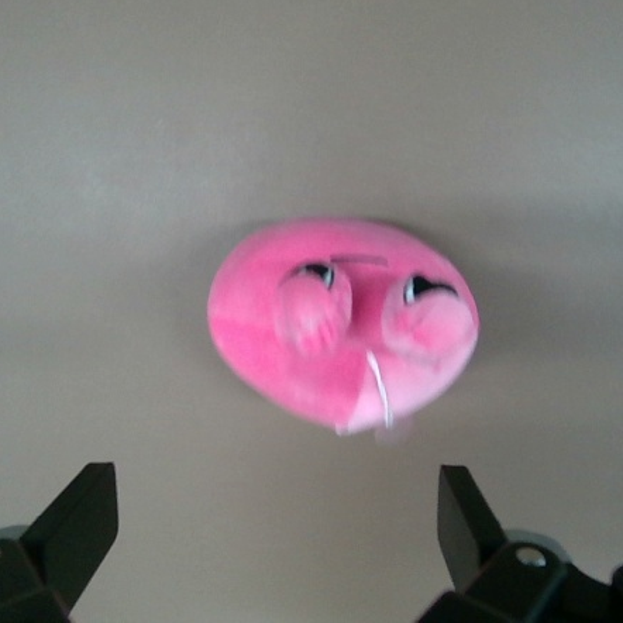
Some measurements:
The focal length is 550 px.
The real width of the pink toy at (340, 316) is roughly seventeen centimetres.
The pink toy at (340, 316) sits twenty-eight centimetres from the camera.
